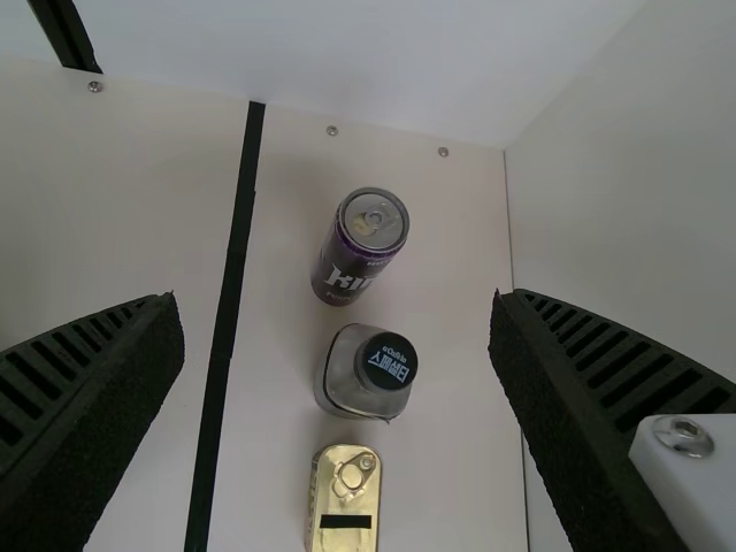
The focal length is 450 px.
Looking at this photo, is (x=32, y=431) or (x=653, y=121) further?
(x=653, y=121)

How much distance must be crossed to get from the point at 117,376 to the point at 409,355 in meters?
0.231

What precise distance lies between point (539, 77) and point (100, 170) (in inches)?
18.20

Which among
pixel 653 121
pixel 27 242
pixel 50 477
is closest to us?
pixel 50 477

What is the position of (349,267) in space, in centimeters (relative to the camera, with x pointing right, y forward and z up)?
(-1.6, 36.0, 0.6)

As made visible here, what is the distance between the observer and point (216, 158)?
0.486 m

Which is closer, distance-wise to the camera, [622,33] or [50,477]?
[50,477]

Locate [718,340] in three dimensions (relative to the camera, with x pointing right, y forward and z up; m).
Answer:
(0.231, 0.295, -0.043)

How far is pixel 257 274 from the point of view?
1.500 feet

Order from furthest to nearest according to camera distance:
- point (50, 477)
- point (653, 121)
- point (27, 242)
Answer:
point (27, 242)
point (653, 121)
point (50, 477)

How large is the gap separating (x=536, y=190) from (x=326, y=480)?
0.374 metres

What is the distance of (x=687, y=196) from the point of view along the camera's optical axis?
0.328m

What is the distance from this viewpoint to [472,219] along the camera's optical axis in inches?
21.39

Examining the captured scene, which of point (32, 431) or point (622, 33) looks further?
point (622, 33)

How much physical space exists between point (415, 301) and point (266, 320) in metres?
0.159

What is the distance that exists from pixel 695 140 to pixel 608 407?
0.345 metres

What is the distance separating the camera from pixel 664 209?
0.346m

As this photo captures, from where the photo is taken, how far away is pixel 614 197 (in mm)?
396

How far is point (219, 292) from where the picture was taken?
44.2 cm

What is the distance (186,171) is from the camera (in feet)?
1.552

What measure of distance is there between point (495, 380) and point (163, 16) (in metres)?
0.487

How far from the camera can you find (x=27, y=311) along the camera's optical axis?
39.6 centimetres

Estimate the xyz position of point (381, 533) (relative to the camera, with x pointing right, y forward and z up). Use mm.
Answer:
(11, 411, -236)
